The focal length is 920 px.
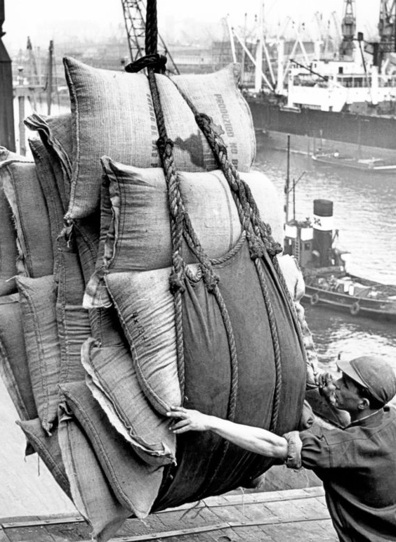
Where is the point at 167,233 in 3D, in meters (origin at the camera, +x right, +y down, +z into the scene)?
(-0.12, -0.14, 3.53)

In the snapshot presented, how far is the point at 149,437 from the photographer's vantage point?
3370 mm

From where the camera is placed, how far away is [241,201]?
146 inches

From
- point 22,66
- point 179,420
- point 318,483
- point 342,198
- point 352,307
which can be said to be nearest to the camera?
point 179,420

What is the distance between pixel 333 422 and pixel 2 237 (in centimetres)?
250

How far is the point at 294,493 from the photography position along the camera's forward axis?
189 inches

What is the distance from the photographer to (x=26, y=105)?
46.0 metres

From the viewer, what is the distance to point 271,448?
3337 millimetres

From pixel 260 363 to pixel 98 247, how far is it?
32.9 inches

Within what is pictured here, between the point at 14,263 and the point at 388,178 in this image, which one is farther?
the point at 388,178

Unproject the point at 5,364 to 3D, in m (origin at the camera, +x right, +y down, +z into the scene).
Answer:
(-0.88, 0.43, 4.17)

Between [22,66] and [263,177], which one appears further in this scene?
[22,66]

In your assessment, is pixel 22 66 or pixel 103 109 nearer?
pixel 103 109

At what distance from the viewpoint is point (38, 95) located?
129ft

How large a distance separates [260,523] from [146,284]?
1.55 meters

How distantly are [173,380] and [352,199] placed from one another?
3301cm

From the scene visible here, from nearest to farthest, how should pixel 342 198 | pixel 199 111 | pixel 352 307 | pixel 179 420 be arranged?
1. pixel 179 420
2. pixel 199 111
3. pixel 352 307
4. pixel 342 198

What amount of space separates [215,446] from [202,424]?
231 millimetres

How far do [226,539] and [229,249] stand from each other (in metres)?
1.39

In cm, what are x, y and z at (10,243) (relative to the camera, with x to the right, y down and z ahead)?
(-90, -13, 439)

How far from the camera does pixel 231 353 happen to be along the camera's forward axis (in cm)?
339

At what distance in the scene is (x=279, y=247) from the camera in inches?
147

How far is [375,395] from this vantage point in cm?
331
